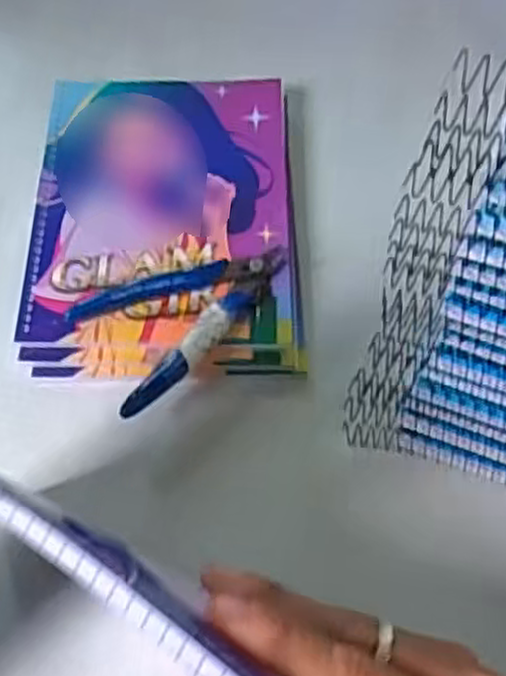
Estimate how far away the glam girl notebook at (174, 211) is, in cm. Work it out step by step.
Edge pixels: (140, 81), (140, 379)
Actual size ~ 17.5 cm
Size in pixels = 379 - 81 = 298 px
Focal length ~ 770 px
Distance = focal length * actual size / size in pixels = 770 * 17.5 / 298 = 45.2 cm
